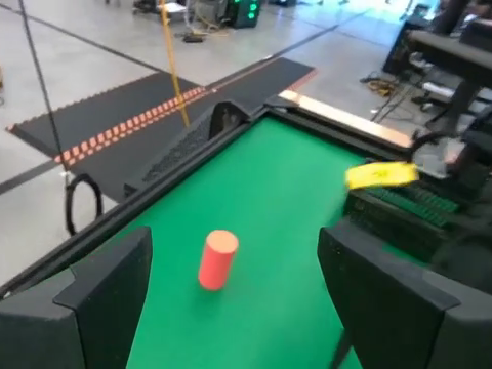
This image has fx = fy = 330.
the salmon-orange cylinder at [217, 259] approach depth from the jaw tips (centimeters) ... 18
